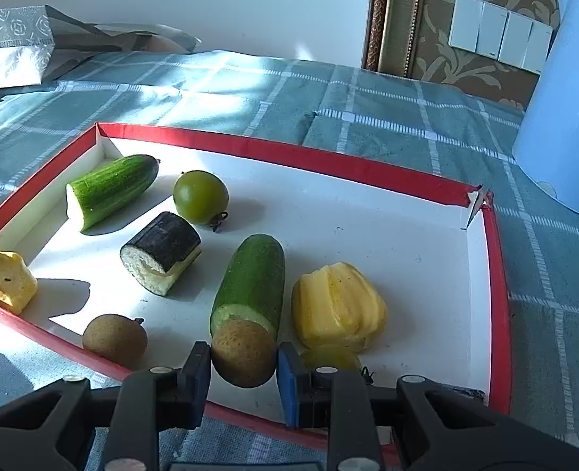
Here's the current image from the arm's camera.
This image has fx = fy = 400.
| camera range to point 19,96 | 43 cm |
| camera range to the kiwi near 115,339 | 16 cm |
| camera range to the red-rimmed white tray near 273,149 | 29 cm |
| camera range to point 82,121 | 38 cm |
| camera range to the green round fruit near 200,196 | 24 cm |
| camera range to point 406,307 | 23 cm |
